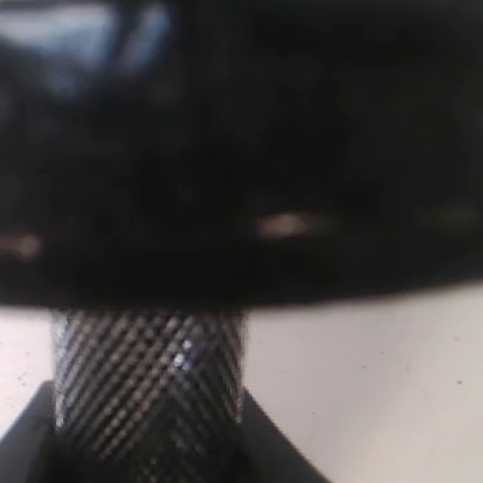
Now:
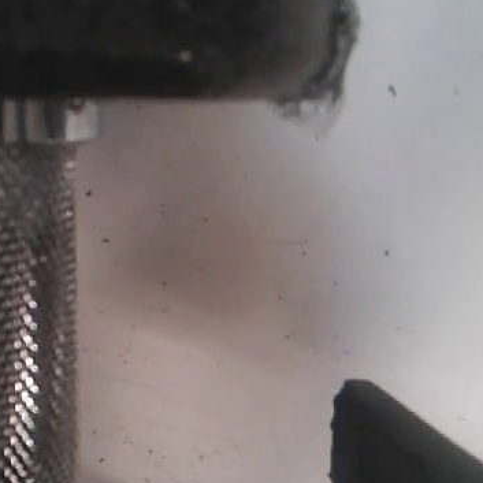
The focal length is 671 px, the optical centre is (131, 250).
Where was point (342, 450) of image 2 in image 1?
on the gripper
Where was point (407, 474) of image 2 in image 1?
on the gripper
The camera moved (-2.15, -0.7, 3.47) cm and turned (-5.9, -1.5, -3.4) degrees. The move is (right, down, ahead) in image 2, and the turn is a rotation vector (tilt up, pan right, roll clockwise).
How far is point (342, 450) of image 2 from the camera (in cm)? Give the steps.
Match in image 1: it moves with the camera, so can't triangulate
Estimated depth ~ 11.4 cm
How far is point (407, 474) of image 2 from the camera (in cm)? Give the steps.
Match in image 1: it moves with the camera, so can't triangulate
Estimated depth ~ 9.1 cm
